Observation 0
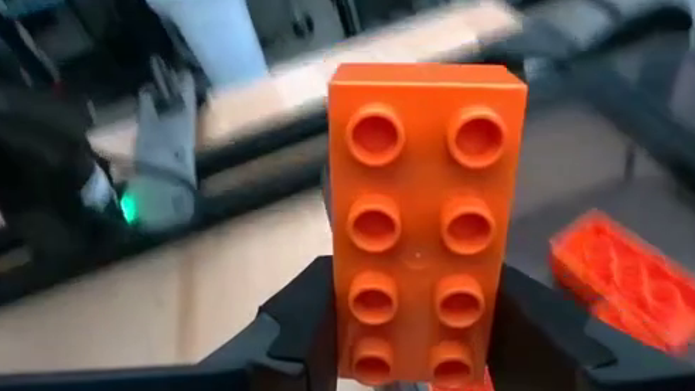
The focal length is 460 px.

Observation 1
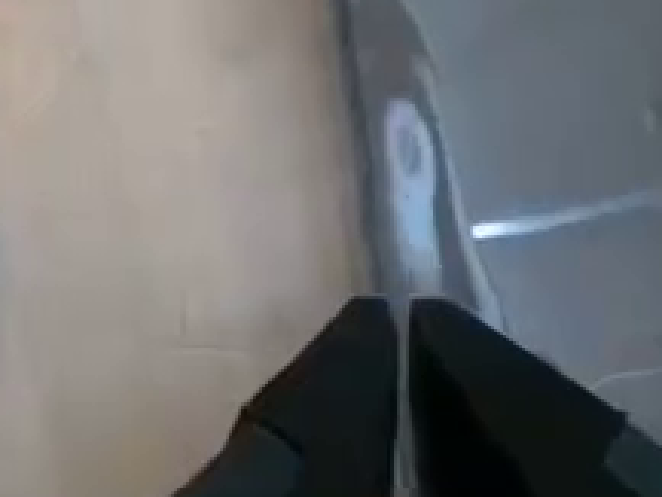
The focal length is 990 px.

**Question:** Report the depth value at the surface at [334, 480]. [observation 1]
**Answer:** Approx. 6.6 cm.

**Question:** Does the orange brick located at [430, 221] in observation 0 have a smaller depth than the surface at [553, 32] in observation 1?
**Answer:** Yes.

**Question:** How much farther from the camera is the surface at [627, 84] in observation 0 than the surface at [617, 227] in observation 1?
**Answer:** 3.3 cm.

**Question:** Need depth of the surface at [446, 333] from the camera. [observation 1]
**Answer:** Approx. 9.5 cm.

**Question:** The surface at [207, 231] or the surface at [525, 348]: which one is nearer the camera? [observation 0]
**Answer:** The surface at [525, 348].

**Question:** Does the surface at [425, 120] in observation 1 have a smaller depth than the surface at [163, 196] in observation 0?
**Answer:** Yes.

